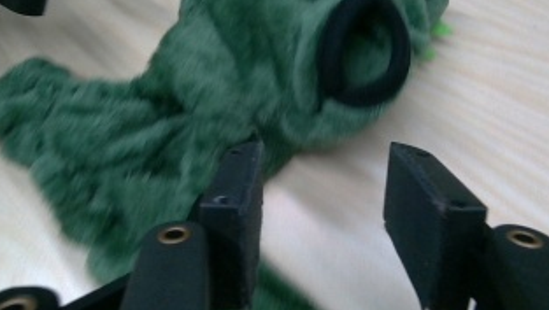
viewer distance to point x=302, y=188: 19.4 centimetres
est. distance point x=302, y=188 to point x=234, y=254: 12.7 centimetres
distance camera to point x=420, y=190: 8.0 centimetres
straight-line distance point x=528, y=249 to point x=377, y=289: 10.9 centimetres
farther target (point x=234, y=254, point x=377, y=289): point x=377, y=289
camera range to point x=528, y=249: 6.4 centimetres
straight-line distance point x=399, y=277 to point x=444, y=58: 14.3 centimetres
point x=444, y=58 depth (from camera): 23.4 centimetres
